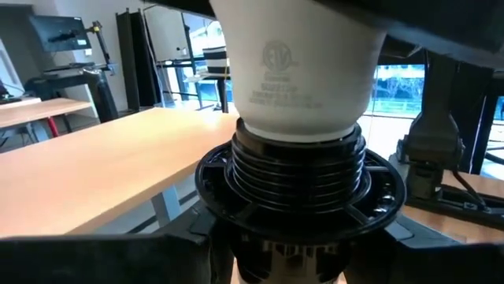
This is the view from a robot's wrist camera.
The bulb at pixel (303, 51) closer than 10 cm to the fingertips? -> yes
